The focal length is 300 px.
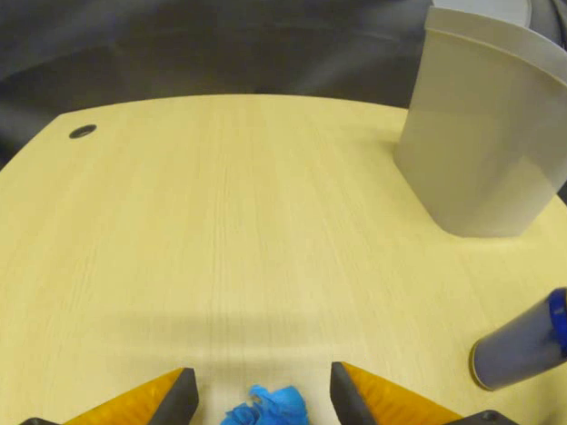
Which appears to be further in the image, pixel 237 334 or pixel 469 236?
pixel 469 236

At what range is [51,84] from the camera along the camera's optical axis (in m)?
0.439

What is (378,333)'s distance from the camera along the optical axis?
189 mm

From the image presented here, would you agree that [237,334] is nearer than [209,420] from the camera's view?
No

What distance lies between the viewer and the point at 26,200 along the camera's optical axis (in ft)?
0.880

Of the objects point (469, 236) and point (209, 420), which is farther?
point (469, 236)

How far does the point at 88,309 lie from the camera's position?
0.576ft

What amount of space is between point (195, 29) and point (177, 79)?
132 millimetres

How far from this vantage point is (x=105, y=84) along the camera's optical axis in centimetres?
48.8

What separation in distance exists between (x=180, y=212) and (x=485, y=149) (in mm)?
290

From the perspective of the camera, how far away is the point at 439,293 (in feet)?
0.728

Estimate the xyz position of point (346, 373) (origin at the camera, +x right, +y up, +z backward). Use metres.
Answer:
(0.031, -0.082, -0.112)

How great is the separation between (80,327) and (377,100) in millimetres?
705

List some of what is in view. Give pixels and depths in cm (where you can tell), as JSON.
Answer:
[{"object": "pop can", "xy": [533, 338]}, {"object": "crumpled paper", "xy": [266, 421]}, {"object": "garbage bin", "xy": [483, 147], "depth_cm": 20.4}, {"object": "wooden counter", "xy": [225, 229], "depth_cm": 25.8}]

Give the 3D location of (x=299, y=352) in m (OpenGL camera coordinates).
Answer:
(0.013, -0.106, -0.174)

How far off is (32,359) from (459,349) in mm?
341

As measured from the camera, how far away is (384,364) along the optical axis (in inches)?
6.66

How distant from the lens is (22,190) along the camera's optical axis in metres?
0.284
